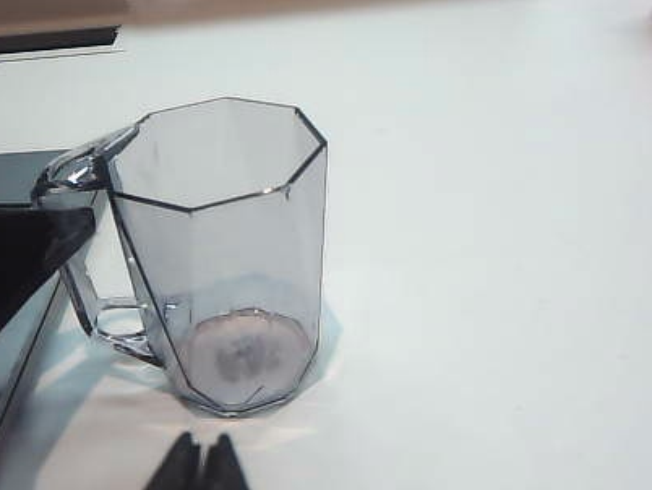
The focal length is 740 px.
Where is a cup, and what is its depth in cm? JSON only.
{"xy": [213, 184], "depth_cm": 29.9}
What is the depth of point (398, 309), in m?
0.333
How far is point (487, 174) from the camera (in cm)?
42.1
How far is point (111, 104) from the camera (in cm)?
54.5
